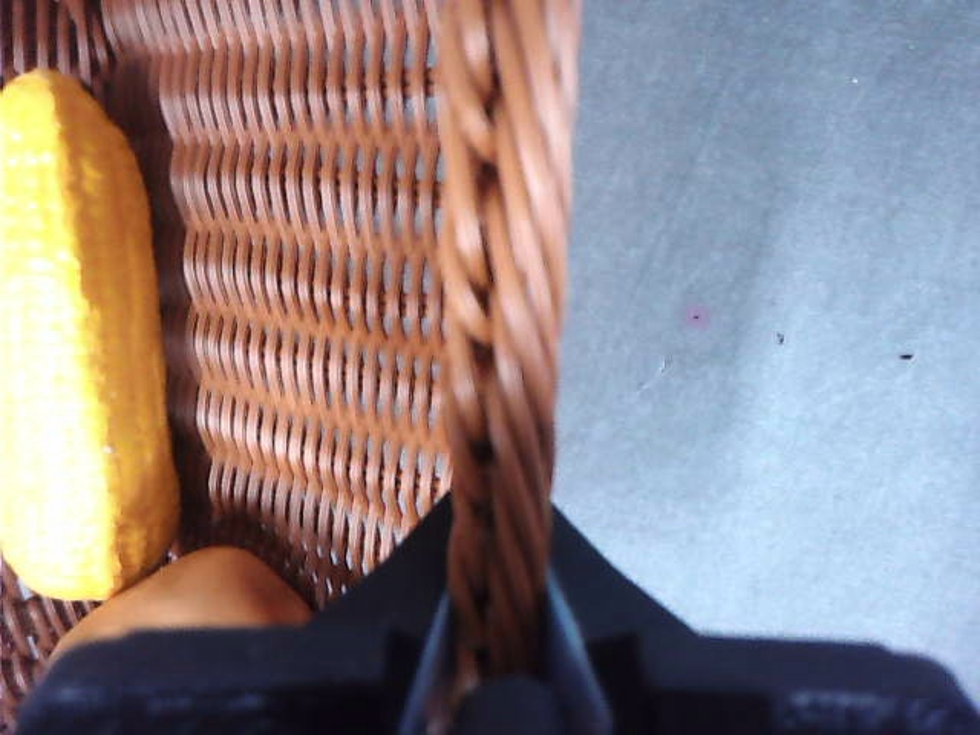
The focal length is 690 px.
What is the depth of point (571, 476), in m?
0.319
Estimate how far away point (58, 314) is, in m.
0.168
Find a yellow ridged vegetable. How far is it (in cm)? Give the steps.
Location: (86, 463)
Edges: (89, 97), (89, 597)
Size in pixels = 597 - 97 = 500 px
Actual size ≈ 12.7 cm
Depth = focal length * actual size / size in pixels = 690 * 12.7 / 500 = 17.5 cm
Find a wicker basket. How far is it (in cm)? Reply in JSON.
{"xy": [362, 248], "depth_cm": 16.9}
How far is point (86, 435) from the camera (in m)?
0.171
